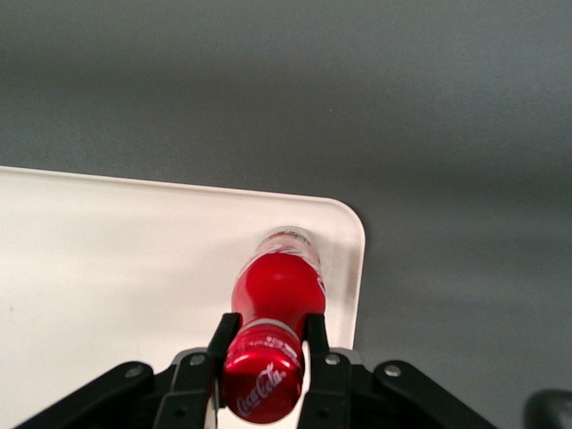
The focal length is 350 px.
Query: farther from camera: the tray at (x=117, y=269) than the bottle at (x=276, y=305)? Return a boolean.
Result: true
